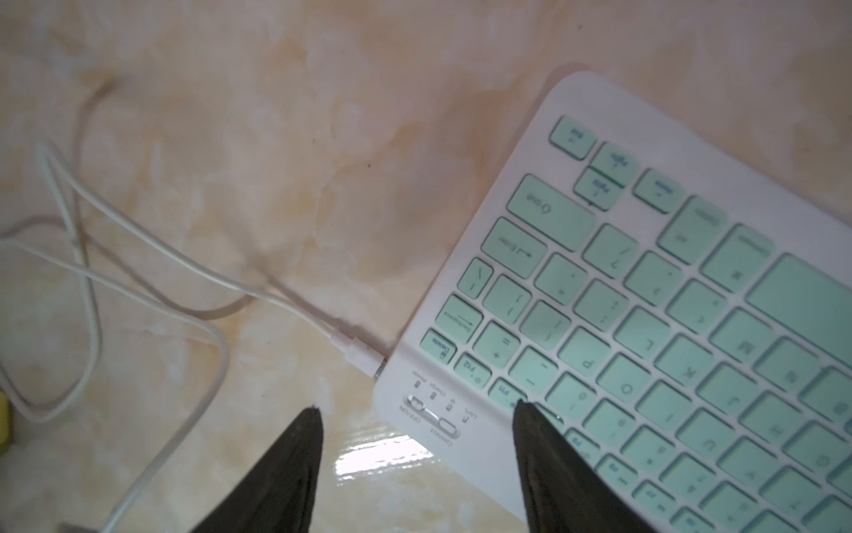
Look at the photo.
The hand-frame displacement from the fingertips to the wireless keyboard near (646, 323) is 87 mm to the right, 16 mm up and 29 mm forward.
